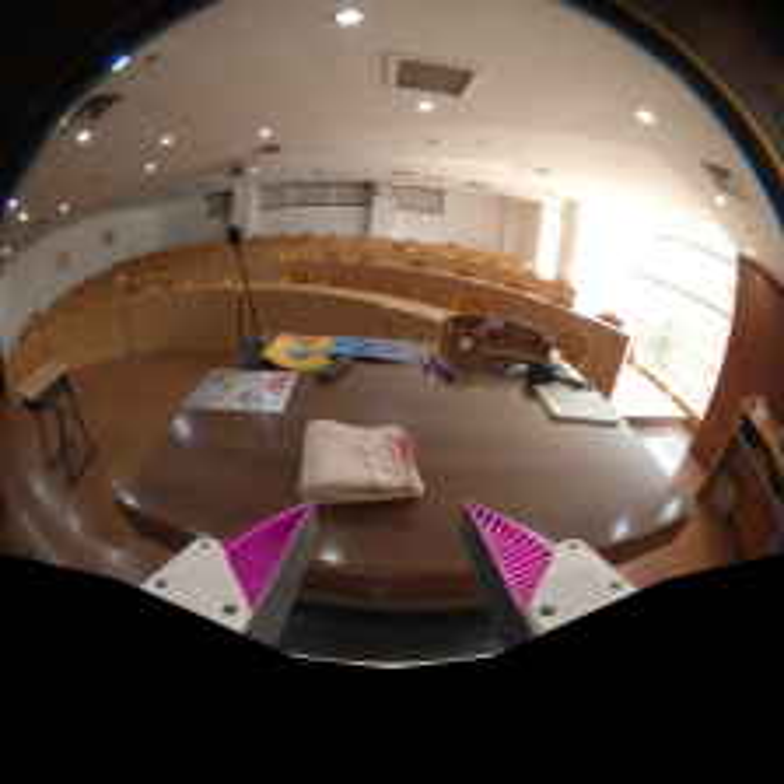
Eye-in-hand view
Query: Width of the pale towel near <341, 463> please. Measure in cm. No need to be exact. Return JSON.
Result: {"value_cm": 18}
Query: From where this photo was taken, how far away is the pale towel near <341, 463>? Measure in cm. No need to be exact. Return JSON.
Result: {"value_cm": 47}
